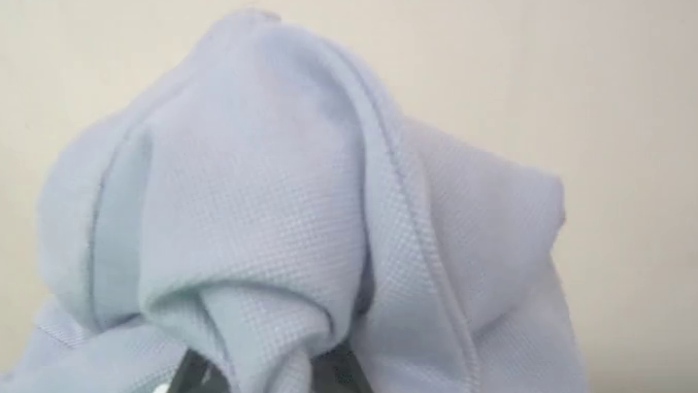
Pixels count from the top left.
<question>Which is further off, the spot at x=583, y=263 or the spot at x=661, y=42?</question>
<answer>The spot at x=583, y=263</answer>
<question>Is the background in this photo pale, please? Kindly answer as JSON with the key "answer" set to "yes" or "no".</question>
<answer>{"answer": "yes"}</answer>
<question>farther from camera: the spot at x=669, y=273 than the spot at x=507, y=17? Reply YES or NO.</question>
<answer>YES</answer>
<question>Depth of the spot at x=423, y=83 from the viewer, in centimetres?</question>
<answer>About 40.9cm</answer>
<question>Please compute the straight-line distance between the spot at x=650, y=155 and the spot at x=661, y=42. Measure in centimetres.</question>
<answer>About 8.5cm</answer>
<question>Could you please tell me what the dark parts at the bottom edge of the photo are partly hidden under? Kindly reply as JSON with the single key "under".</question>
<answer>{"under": "light blue cloth"}</answer>
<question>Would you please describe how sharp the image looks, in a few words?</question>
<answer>Slightly soft and blurry</answer>
